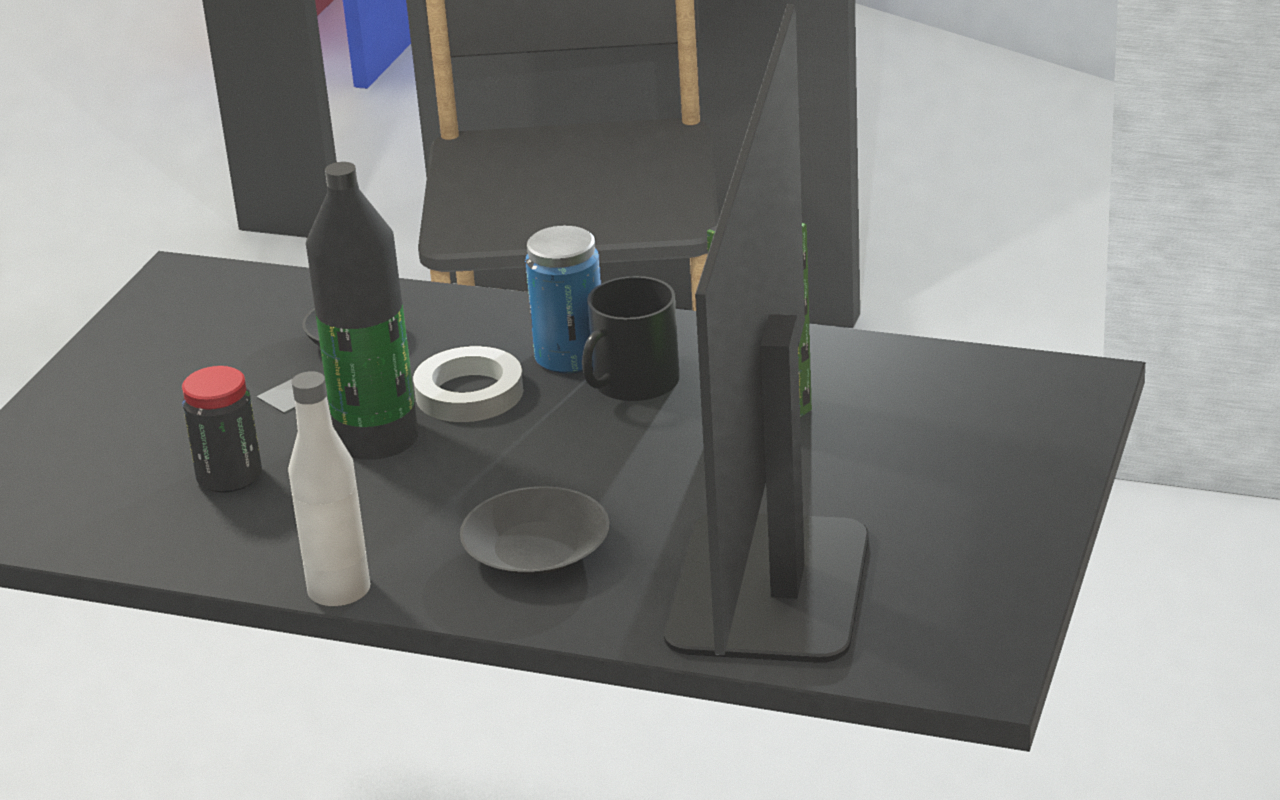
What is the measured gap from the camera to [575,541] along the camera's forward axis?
2.472 m

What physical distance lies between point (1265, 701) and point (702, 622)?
1368mm

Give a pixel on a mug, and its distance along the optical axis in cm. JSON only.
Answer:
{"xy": [632, 339], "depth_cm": 265.5}

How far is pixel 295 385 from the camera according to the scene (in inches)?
90.94

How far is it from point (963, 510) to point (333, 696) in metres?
1.351

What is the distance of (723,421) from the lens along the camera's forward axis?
2.037 m

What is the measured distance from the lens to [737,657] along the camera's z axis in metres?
2.306

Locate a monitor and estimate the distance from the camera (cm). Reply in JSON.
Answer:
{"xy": [761, 420], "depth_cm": 226.3}

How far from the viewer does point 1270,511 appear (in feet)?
12.531

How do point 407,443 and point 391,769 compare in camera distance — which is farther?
point 391,769

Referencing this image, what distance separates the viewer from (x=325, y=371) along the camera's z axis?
2600 mm

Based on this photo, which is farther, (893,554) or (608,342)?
(608,342)

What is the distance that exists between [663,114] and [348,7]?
1.200 m

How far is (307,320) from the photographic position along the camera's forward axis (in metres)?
2.824

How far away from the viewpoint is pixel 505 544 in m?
2.475

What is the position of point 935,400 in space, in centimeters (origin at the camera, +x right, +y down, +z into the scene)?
(30.7, 0.1, 265.9)

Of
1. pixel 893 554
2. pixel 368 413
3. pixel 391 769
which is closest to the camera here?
pixel 893 554

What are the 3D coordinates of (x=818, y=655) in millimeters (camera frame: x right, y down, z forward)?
(160, 228, 2289)

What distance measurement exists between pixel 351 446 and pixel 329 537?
266 mm
